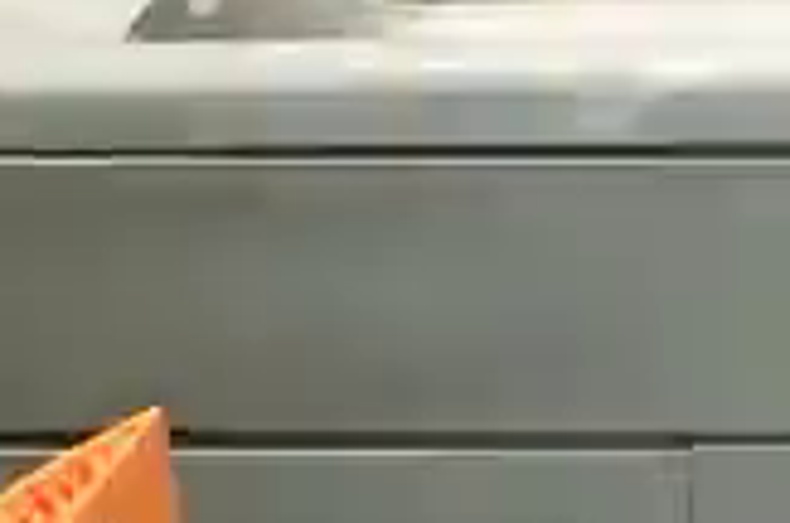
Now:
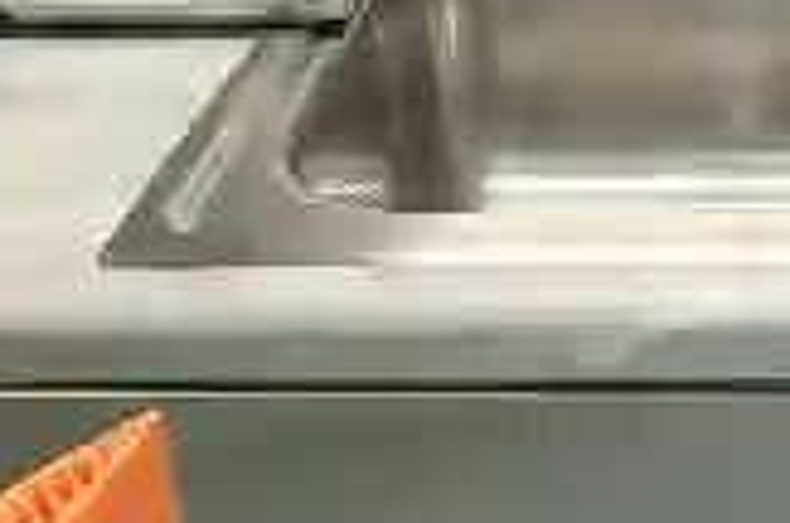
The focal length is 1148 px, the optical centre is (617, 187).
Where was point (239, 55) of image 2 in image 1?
out of view
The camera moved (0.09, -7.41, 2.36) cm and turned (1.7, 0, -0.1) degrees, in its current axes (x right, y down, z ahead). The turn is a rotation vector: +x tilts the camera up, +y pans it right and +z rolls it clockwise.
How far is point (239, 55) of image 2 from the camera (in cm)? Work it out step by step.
In image 1: out of view, so can't triangulate
Depth ≈ 60.1 cm
